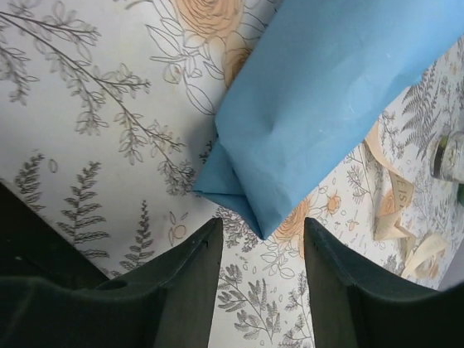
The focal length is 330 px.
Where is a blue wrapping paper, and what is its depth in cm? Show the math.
Position in the image: (343, 45)
Edge pixels: (275, 14), (379, 113)
Span in pixels = √((379 - 275)² + (113 - 14)²) = 144 px
Physical span ≈ 7.2 cm
Depth = focal length × physical span / span in pixels = 330 × 7.2 / 144 = 16.5 cm
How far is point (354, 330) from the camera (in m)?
0.06
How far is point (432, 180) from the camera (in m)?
0.45
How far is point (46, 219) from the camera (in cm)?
12.5
